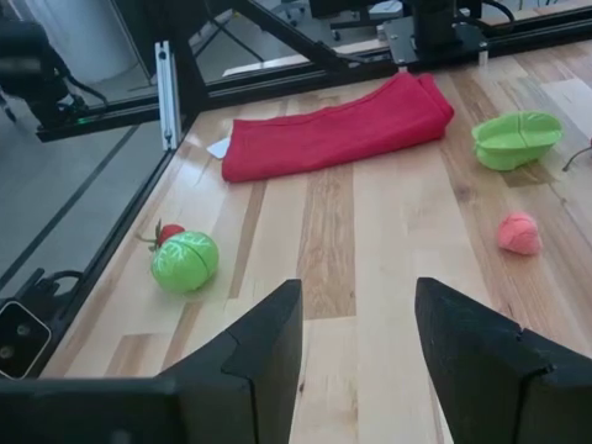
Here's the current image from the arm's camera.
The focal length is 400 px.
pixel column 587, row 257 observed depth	25.4 centimetres
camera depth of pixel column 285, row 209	38.0 centimetres
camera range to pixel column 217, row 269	33.7 centimetres
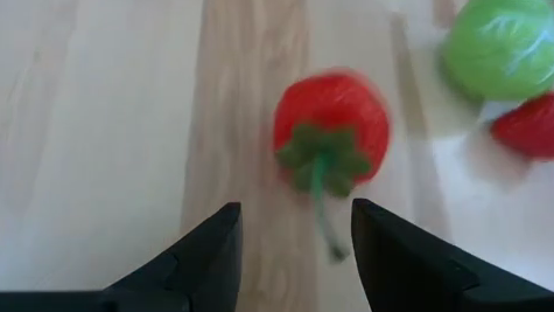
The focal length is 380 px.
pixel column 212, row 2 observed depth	15.3 centimetres
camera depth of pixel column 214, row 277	7.0 centimetres
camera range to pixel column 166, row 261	6.9 centimetres
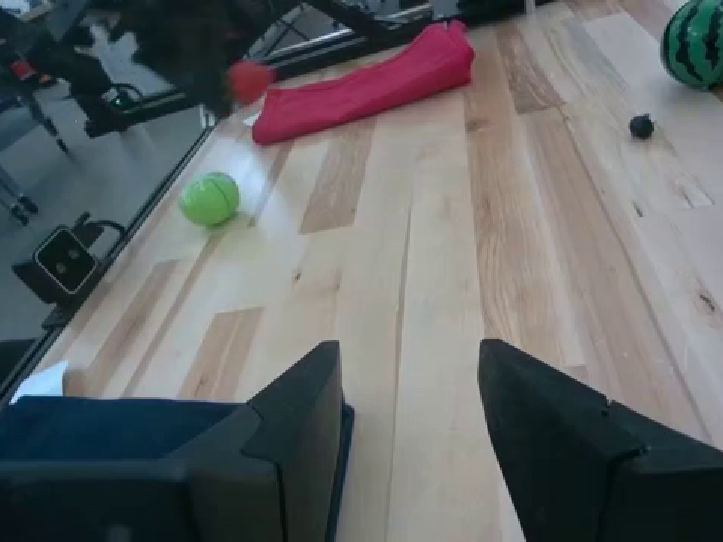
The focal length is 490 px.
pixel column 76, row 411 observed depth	27.7 centimetres
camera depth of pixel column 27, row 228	275.5 centimetres
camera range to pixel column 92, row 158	350.5 centimetres
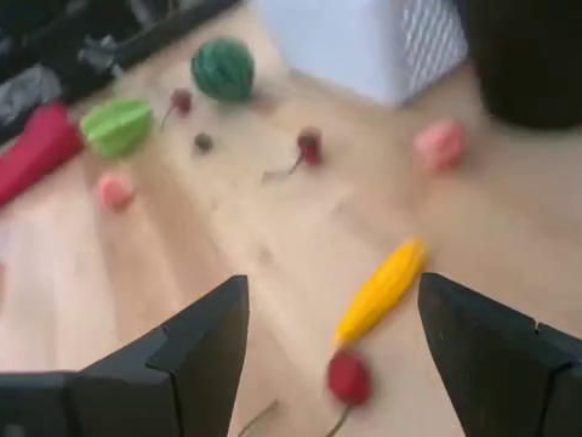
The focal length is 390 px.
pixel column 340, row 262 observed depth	22.0 centimetres
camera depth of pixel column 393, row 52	26.9 centimetres
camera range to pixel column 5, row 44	84.5 centimetres
